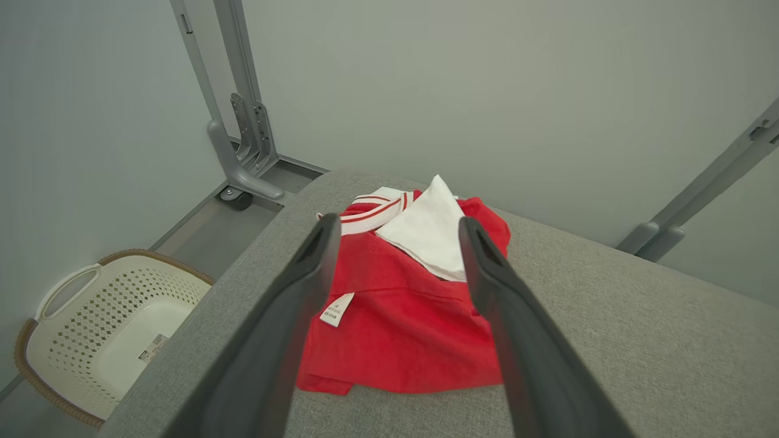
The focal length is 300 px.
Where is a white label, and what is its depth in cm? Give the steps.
Location: (336, 309)
Opposite edges: (328, 323), (342, 295)
Size in the image = √((342 − 328)² + (323 − 295)²) = 31 px
Real size ≈ 2.7 cm
Depth = focal length × real size / size in the image = 300 × 2.7 / 31 = 26.1 cm
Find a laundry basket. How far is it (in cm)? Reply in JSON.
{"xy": [103, 328], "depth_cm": 50.8}
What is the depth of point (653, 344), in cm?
28.2
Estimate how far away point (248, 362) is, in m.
0.060
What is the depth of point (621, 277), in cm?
33.6
